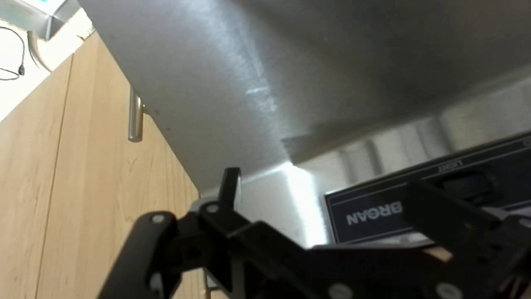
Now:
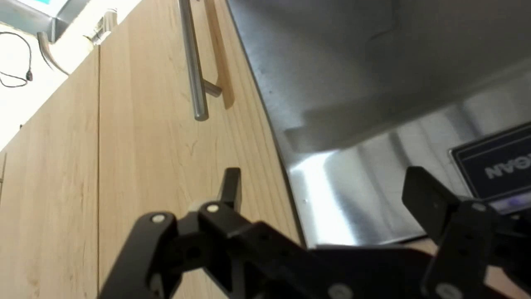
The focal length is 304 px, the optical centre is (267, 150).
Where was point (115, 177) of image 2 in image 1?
[66, 184]
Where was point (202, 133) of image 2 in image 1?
[142, 152]
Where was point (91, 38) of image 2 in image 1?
[84, 38]
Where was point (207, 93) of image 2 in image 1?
[149, 116]
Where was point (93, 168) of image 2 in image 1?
[50, 173]
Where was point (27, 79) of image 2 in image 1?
[19, 73]
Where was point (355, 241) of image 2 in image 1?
hidden
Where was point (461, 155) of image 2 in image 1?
[332, 200]
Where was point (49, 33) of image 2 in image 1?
[44, 31]
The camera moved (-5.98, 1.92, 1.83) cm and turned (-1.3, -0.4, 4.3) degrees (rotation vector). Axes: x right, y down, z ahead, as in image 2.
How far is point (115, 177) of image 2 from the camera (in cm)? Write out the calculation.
In image 1: (66, 184)
Lens distortion: small
Corrected for the turn = (66, 184) rotated by (1.3, 0.4, -4.3) degrees = (72, 192)
Parallax in x = 72 - 115 = -43 px
Pixels from centre = 72 - 267 = -195 px
Depth = (focal length × move right - pixels from centre × move ahead) / parallax = (304 × (-5.98) - (-195) × 1.83) / (-43) = (-1817.92 - (-356.85)) / (-43) = -1461.07 / (-43) = 34.0 cm
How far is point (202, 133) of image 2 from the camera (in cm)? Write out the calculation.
In image 1: (142, 152)
Lens distortion: small
Corrected for the turn = (142, 152) rotated by (1.3, 0.4, -4.3) degrees = (145, 154)
Parallax in x = 145 - 202 = -57 px
Pixels from centre = 145 - 267 = -122 px
Depth = (focal length × move right - pixels from centre × move ahead) / parallax = (304 × (-5.98) - (-122) × 1.83) / (-57) = (-1817.92 - (-223.26)) / (-57) = -1594.66 / (-57) = 28.0 cm
